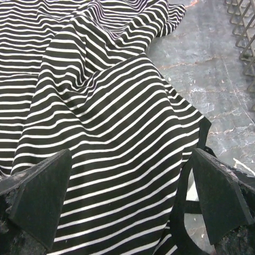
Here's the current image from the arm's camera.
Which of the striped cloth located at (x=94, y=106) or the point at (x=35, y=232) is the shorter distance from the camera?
point at (x=35, y=232)

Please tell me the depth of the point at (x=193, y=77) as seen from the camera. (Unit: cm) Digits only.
26.8

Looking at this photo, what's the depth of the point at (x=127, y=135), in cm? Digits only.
19.0

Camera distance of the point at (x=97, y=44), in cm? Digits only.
23.4

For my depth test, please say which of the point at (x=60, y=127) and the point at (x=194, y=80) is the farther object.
point at (x=194, y=80)

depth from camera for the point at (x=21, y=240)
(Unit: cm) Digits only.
8.3

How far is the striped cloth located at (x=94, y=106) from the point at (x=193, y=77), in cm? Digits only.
14.4

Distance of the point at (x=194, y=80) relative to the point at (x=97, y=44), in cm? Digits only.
12.9

